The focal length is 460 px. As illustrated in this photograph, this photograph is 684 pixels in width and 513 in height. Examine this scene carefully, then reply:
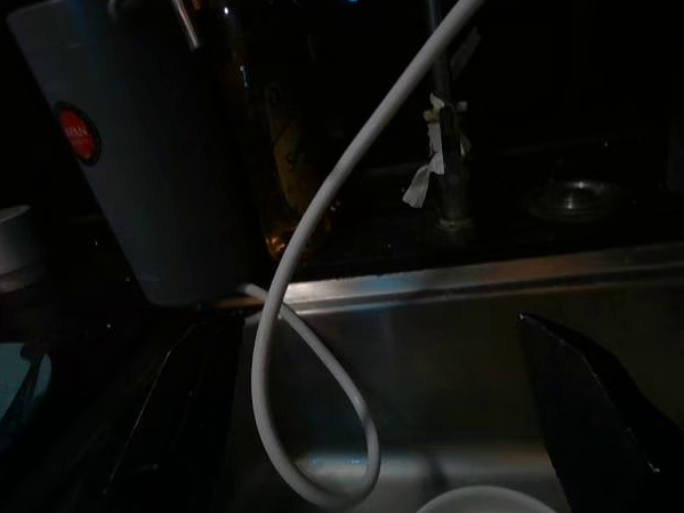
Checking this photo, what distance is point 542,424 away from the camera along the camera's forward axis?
9.6cm

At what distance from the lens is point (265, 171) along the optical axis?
1.307 ft

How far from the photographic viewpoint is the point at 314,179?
17.12 inches

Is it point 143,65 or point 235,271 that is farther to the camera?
point 235,271

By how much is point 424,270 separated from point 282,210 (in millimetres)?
136

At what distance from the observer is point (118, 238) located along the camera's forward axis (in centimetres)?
39.1

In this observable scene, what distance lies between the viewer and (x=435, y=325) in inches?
15.07

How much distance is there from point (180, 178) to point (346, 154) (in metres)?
0.140

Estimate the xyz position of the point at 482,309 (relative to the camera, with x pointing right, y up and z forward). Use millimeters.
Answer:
(113, -42, 371)

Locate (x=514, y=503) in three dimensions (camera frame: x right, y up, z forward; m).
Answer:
(0.125, -0.179, 0.333)

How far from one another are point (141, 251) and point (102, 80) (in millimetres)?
134

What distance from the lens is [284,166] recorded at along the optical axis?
0.400 meters

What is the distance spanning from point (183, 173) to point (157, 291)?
110 millimetres

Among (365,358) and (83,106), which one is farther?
(365,358)

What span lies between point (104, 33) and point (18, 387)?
0.237 meters

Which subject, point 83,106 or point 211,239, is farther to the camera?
point 211,239

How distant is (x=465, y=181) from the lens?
375 millimetres

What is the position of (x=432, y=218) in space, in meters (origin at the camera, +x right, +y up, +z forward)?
(0.087, 0.036, 0.444)

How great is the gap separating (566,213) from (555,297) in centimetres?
8.5

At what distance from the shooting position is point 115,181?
13.74 inches

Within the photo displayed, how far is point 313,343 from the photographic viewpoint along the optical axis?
1.314ft
